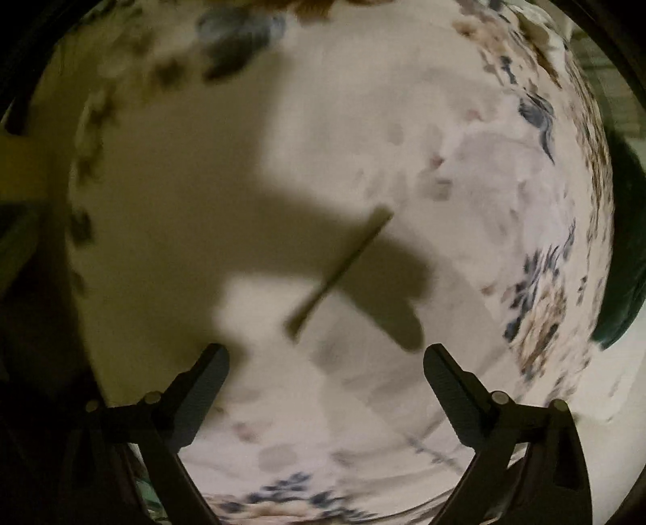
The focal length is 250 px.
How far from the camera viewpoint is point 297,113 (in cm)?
9.3

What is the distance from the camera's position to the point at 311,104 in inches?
3.63

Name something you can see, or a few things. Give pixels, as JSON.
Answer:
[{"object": "pale band", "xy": [403, 380]}]
